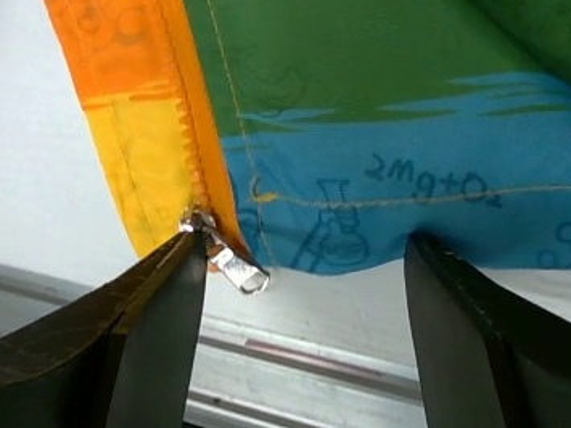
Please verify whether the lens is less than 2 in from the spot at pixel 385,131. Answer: no
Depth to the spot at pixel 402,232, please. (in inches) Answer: 5.6 in
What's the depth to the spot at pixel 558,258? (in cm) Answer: 13.2 cm
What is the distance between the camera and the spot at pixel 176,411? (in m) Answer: 0.126 m
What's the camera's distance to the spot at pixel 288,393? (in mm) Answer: 191 mm
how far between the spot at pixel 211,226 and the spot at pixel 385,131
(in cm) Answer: 5.5 cm
